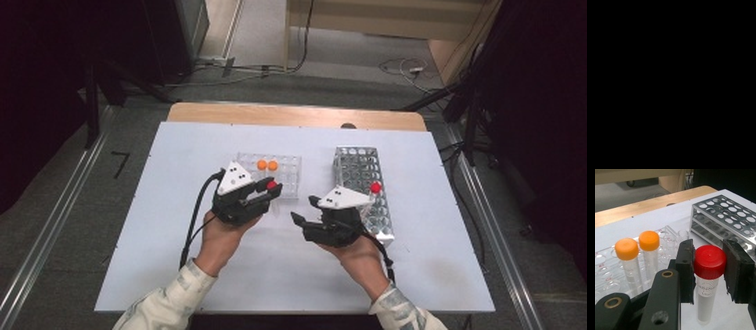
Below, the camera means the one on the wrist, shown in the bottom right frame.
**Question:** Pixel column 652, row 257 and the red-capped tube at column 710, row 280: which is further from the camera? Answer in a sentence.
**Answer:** Pixel column 652, row 257 is the farther one.

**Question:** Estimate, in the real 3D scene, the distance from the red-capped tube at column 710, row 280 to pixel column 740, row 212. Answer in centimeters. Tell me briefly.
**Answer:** Somewhere around 25.7 cm.

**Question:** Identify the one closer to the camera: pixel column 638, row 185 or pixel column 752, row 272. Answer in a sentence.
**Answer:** That would be pixel column 752, row 272.

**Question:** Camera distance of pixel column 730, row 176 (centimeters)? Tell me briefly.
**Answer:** Roughly 113.2 cm.

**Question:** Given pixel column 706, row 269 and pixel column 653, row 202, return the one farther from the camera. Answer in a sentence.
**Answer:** It's pixel column 653, row 202.

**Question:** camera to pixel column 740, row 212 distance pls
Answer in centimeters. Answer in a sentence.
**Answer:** I'd say 29.7 cm.

